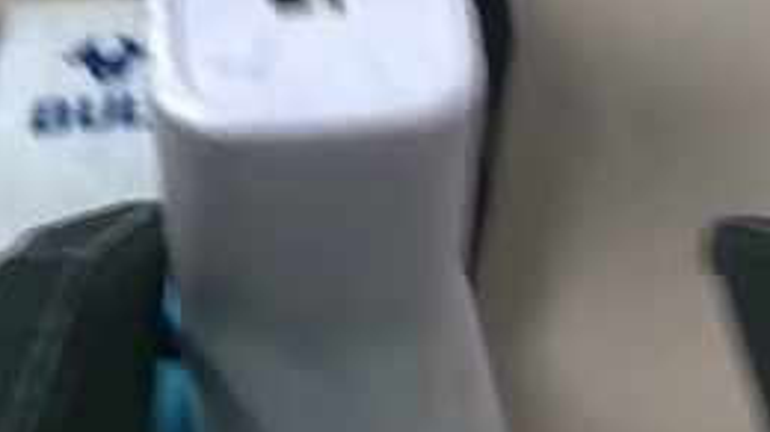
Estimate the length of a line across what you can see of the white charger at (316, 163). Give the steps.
Actual span ≈ 2.5 cm
Edge pixels: (159, 178), (475, 149)
Apparent span = √((475 - 159)² + (178 - 149)²) = 317 px
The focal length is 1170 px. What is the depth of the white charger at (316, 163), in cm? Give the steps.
Depth = focal length × actual span / apparent span = 1170 × 2.5 / 317 = 9.2 cm
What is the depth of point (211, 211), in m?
0.09
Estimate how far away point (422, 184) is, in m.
0.09
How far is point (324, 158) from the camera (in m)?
0.09
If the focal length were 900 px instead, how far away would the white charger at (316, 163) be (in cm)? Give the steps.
Depth = focal length × actual span / apparent span = 900 × 2.5 / 317 = 7.1 cm
